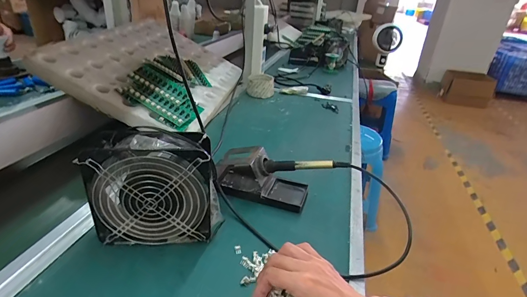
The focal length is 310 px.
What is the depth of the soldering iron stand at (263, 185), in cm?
53.1
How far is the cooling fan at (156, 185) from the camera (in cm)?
40.9
